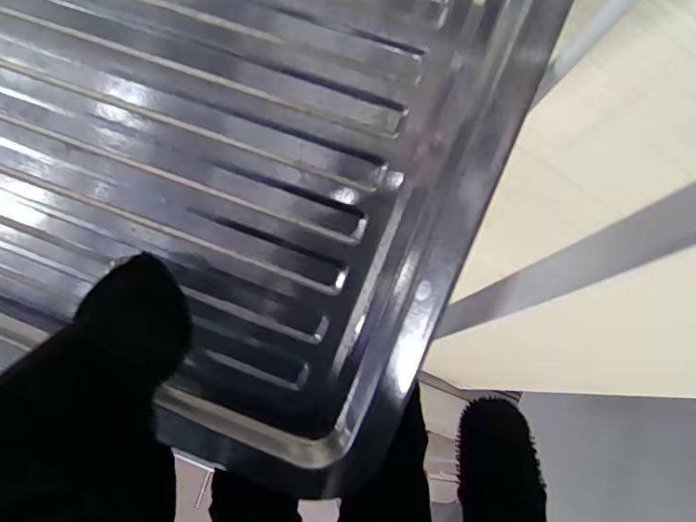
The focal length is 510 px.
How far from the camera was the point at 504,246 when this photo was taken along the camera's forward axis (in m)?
0.312

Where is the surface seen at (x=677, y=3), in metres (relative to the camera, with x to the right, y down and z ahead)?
(0.089, -0.070, 0.159)

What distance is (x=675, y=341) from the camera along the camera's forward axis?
352 mm

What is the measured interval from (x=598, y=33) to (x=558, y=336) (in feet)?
0.900

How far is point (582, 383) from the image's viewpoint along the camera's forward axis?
47.7 cm

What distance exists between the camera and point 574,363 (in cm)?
44.4

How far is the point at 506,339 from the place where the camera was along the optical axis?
0.443 metres

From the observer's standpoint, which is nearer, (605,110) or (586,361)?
(605,110)

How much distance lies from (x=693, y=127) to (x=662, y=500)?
26.27 inches

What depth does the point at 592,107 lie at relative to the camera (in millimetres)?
201

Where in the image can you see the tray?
[72,138]

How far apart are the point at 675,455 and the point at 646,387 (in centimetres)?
35.4

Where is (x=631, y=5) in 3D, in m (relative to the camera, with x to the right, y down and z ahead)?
(0.079, -0.072, 0.162)

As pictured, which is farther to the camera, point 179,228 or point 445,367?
point 445,367

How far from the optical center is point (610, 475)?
74.2cm

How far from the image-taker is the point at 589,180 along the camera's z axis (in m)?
0.238
